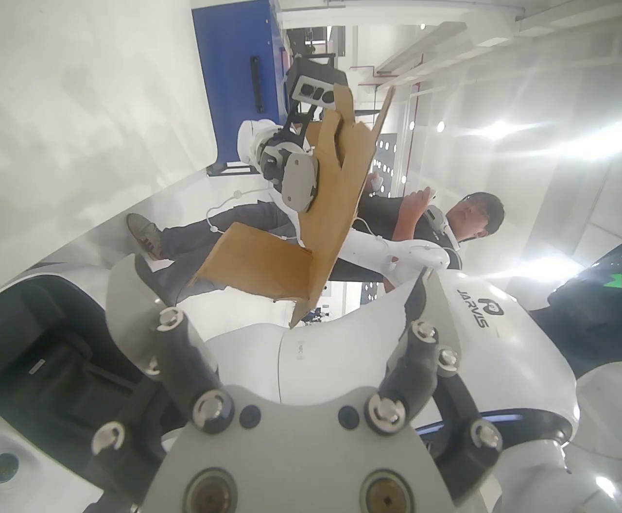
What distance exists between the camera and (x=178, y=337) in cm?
7.4

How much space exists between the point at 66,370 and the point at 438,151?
25.645 ft

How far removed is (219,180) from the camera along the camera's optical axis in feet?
7.218

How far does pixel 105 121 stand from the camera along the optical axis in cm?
29.3

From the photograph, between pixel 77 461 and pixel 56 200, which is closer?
pixel 56 200

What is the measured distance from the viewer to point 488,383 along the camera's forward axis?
0.272m

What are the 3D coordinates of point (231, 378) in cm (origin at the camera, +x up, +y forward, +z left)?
(-20.2, 38.0, 11.7)

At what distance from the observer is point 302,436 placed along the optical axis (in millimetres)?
52

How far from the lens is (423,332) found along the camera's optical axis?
0.266ft

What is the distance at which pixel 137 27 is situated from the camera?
340 millimetres

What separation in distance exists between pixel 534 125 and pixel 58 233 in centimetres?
654.4

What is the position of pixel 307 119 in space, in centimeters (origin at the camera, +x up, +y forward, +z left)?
(19.0, 32.1, -0.7)

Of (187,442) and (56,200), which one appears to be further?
(56,200)

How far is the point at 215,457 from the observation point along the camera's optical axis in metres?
0.050

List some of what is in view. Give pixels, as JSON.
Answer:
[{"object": "carton", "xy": [330, 194]}]

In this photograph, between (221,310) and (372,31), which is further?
(372,31)

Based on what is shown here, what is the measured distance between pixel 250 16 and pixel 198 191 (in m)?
1.437

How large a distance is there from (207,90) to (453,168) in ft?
22.751
